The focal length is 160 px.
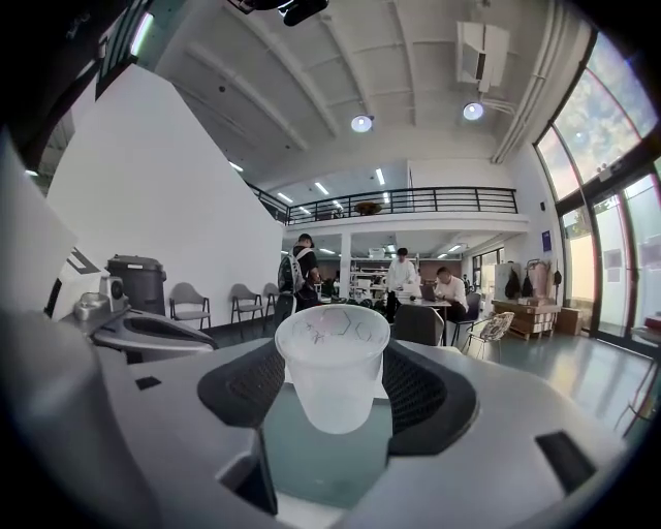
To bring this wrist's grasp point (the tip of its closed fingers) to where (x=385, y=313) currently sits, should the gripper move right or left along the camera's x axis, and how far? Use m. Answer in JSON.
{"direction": "right", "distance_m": 1.284}

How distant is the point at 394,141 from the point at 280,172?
418.3 centimetres

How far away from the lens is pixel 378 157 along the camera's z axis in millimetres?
4325

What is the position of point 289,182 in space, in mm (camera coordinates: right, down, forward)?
(-1615, -3138, 5499)

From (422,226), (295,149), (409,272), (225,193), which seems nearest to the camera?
(225,193)

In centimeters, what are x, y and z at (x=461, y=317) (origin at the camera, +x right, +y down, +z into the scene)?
(188.8, 78.9, 181.8)

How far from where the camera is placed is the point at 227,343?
1673 mm

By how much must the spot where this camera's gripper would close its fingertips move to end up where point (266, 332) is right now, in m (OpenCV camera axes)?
(-1.097, 1.119, 2.318)

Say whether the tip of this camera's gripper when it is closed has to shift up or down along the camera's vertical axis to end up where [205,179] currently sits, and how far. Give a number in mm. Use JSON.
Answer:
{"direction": "up", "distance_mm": 1269}

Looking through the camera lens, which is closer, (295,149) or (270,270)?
(270,270)

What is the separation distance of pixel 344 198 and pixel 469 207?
361.6 cm

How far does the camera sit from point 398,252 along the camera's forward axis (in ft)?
9.81

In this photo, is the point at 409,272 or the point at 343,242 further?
the point at 343,242

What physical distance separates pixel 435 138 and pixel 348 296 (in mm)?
5460

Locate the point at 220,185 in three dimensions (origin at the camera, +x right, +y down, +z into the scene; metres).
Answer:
(-1.721, -1.213, 1.964)

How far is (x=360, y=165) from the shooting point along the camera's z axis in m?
4.59

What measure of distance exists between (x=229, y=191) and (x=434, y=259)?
6881mm

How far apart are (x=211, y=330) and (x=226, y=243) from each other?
1.32 meters

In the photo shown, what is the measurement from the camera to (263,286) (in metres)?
2.87

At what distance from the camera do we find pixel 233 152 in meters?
4.49

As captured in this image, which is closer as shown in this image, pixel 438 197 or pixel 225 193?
pixel 225 193

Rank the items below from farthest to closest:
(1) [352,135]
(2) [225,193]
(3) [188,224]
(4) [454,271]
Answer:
(4) [454,271], (1) [352,135], (2) [225,193], (3) [188,224]

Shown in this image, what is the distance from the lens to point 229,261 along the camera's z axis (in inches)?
87.00

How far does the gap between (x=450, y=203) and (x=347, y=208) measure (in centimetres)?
297.8

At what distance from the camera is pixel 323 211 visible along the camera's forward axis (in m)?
4.99

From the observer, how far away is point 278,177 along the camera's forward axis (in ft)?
18.05

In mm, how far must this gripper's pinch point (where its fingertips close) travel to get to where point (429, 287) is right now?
2263
